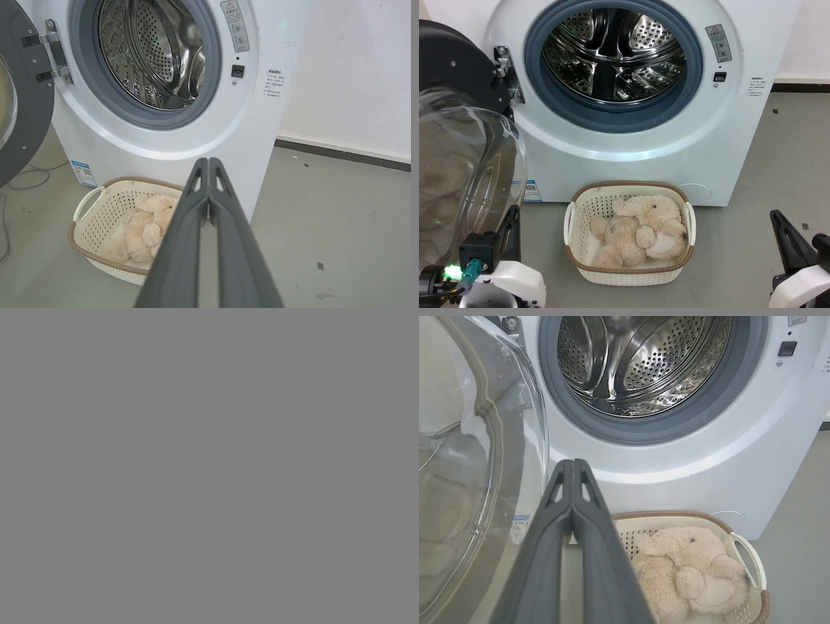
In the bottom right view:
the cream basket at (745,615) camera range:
0.49 m
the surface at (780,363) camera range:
0.44 m
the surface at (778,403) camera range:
0.48 m
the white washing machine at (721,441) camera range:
0.53 m
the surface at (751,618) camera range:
0.47 m
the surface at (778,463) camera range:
0.55 m
